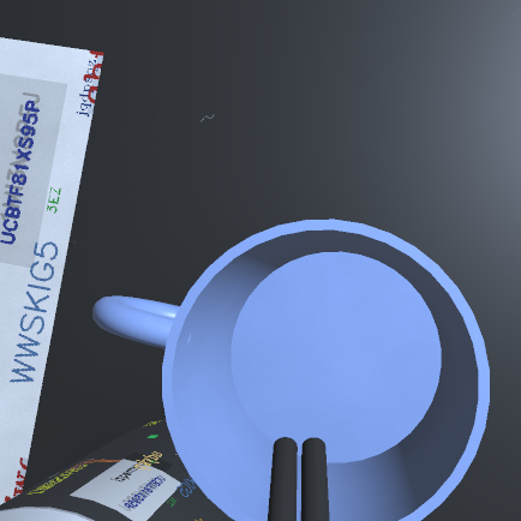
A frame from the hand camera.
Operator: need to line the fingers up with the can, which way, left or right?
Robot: Left
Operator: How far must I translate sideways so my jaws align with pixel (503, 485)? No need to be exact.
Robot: Right by 8 centimetres
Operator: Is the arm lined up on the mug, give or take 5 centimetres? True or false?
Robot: True
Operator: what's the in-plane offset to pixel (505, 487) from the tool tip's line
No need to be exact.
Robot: Right by 8 centimetres, then down by 7 centimetres
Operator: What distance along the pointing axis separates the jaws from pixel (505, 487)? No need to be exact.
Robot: 7 centimetres
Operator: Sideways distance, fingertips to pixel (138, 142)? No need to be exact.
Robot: Left by 7 centimetres
